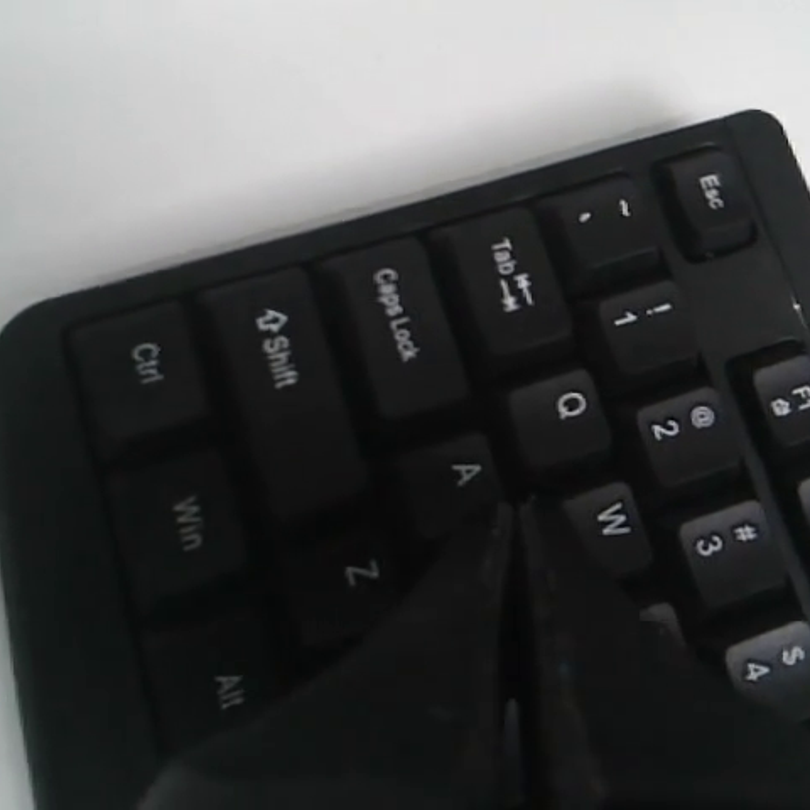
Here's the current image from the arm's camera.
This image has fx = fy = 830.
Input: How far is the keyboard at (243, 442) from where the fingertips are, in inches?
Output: Estimated at 2 inches.
